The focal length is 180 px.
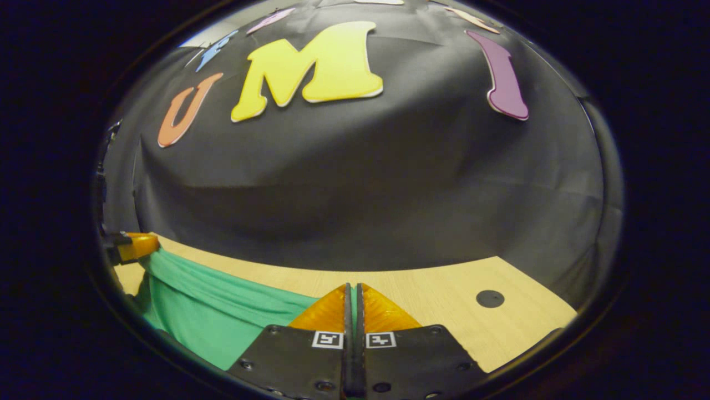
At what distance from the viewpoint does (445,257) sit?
1.006ft

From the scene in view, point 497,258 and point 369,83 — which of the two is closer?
point 369,83

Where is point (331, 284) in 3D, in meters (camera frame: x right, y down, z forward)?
(-0.043, 0.156, 0.277)

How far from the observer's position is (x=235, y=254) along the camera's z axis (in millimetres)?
335

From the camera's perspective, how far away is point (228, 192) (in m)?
0.291

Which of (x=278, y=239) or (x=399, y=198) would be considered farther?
(x=278, y=239)

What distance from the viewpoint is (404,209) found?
28.9 cm

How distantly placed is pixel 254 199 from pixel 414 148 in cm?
30.0

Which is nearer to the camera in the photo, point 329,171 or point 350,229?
point 329,171

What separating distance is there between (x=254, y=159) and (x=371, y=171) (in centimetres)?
21.2

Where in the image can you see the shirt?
(216, 316)

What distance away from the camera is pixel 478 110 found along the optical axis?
221 mm

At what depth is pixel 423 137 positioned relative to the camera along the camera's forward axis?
0.251m

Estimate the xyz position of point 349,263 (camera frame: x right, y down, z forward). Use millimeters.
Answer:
(-13, 126, 325)

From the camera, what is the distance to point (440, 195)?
276mm

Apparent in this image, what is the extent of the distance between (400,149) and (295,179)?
0.589 ft

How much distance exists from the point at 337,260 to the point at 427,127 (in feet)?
1.026

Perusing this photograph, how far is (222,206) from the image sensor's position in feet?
0.991
